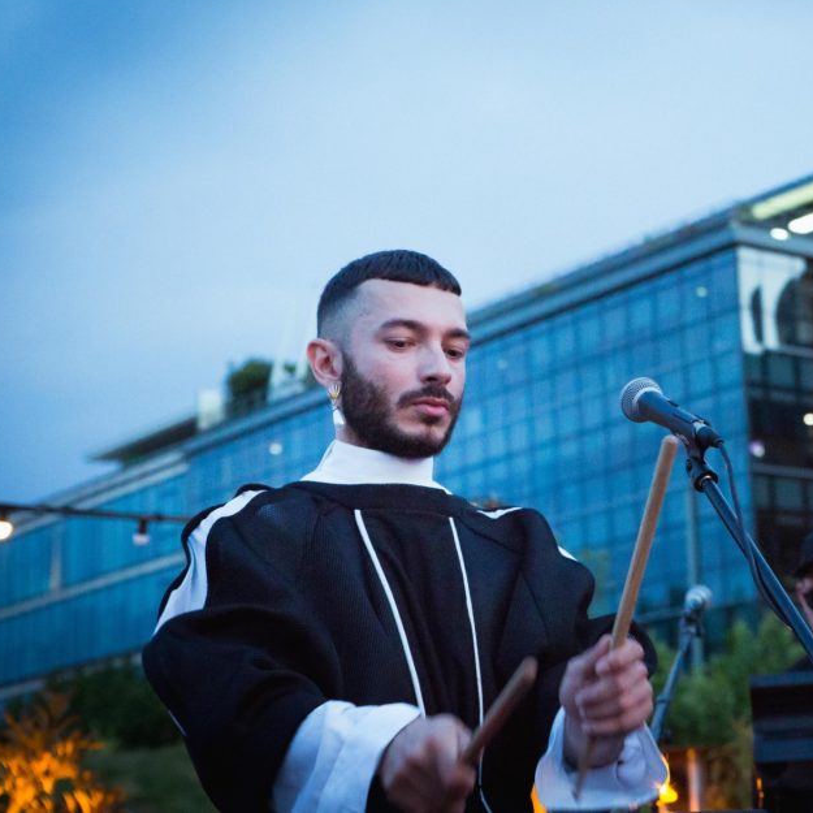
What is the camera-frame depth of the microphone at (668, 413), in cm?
374.8
